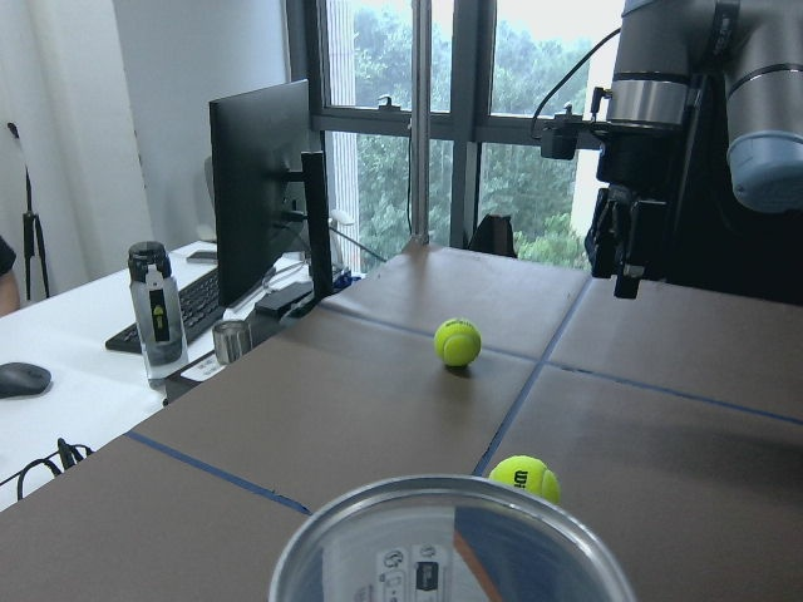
Quick check: width of the ball @ (458, 341)?
a: 4 cm
b: 7 cm
=> b: 7 cm
